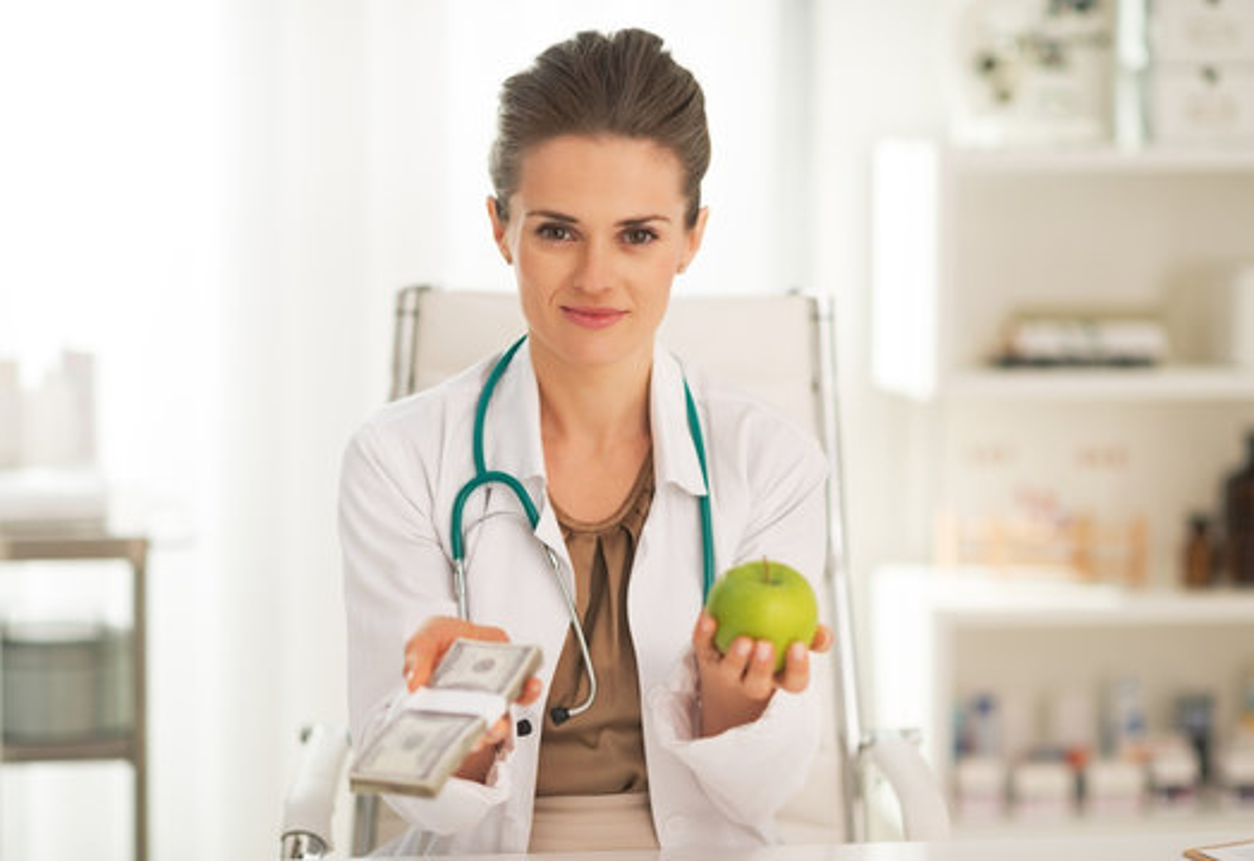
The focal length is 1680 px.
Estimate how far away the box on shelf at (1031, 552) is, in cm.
285.5
